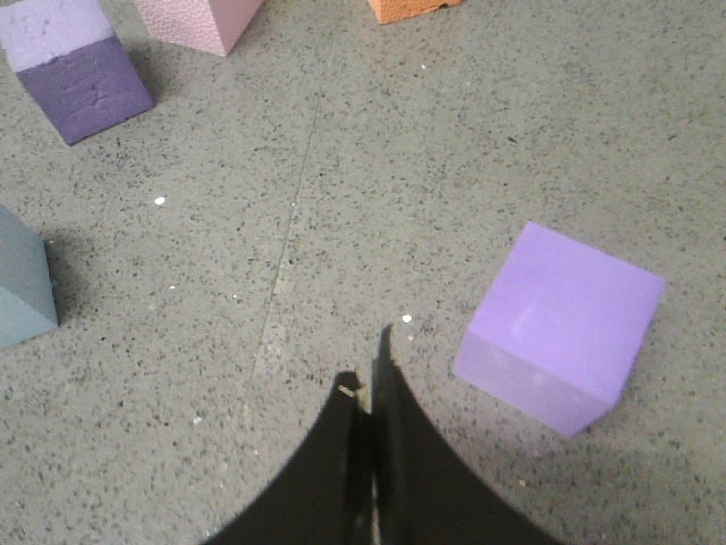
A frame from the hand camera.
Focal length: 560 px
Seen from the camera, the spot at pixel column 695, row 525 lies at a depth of 23.7 cm.
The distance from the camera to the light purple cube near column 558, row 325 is 21.9 cm.
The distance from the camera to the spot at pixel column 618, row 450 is 25.3 cm.
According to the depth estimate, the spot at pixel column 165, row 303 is 29.8 cm from the camera.
